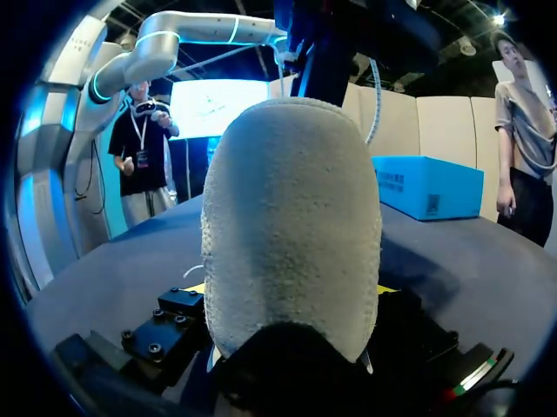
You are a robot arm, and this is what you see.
**Question:** What's the camera's distance to the spot at (x=238, y=92)? Spell it out.
**Answer:** One thousand five hundred twenty millimetres.

**Question:** I want to know how far the spot at (x=426, y=286) is from the camera. Spell it out.
**Answer:** One hundred thirty-six millimetres.

**Question:** How far is the spot at (x=347, y=128) from where the picture was taken? Spell it out.
**Answer:** Sixty-three millimetres.

